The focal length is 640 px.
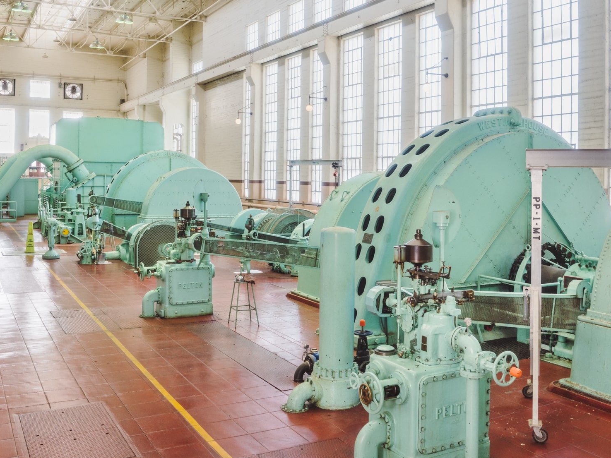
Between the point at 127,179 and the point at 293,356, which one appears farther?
the point at 127,179

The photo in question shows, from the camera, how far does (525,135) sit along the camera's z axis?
8.54 meters

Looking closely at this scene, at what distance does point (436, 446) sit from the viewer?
476 centimetres

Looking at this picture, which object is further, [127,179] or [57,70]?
[57,70]

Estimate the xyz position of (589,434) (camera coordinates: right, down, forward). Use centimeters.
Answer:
(248, 179, 559)

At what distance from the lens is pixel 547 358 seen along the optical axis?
8.01m

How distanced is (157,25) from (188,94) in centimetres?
418

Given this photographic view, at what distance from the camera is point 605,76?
13228mm

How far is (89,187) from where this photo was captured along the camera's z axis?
24.7 m

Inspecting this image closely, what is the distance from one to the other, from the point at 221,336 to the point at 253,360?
4.57ft

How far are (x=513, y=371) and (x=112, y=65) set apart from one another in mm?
42324

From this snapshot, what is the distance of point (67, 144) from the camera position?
27.9 metres

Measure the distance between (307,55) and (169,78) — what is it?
1559 cm

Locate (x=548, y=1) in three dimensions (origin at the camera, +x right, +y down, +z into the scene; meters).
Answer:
(5.55, -5.20, 14.75)

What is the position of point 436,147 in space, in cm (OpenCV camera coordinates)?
(164, -102, 805)

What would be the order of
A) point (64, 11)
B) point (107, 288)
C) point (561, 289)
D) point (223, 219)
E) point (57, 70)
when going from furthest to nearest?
point (57, 70) → point (64, 11) → point (223, 219) → point (107, 288) → point (561, 289)

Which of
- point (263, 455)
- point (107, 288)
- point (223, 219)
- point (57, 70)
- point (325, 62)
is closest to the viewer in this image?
point (263, 455)

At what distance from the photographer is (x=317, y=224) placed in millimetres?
11071

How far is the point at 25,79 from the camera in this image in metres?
39.5

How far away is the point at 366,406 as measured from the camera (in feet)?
15.7

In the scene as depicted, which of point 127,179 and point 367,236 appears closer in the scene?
point 367,236

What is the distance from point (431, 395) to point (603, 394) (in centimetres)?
252

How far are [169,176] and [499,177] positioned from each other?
1092 cm
